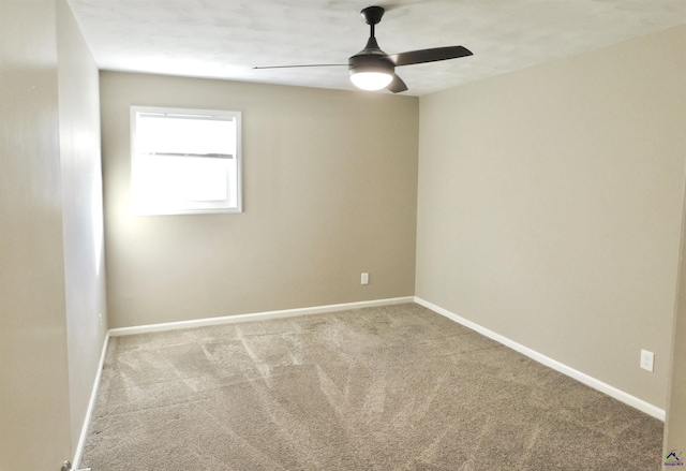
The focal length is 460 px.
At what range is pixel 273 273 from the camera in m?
4.81

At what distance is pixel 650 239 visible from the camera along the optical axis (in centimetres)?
292

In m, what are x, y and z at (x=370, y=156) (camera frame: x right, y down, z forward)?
(0.30, -0.88, 5.09)

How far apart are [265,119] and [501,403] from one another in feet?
10.8

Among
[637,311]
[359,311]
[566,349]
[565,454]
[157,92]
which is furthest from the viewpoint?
[359,311]

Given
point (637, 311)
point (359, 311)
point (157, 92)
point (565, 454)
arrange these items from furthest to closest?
1. point (359, 311)
2. point (157, 92)
3. point (637, 311)
4. point (565, 454)

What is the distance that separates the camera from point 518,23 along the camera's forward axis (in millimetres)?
2732

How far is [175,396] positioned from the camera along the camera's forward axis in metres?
3.13

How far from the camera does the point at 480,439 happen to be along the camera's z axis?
2643 mm

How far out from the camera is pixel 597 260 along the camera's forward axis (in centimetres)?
326

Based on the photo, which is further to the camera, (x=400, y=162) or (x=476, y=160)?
(x=400, y=162)

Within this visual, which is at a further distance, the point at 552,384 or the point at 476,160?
the point at 476,160

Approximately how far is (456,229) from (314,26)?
264 centimetres

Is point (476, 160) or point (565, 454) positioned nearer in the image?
point (565, 454)

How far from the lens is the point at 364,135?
16.5ft

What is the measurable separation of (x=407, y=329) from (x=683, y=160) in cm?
266

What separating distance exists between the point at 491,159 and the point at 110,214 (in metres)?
3.49

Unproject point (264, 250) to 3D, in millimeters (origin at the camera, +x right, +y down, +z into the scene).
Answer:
(-812, 155, 4750)

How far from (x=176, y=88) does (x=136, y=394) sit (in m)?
2.69

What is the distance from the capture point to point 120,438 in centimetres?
263

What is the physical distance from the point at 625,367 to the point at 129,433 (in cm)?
319

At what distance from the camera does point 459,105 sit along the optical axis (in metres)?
4.60

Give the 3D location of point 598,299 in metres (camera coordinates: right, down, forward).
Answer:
(1.81, 0.46, 3.26)
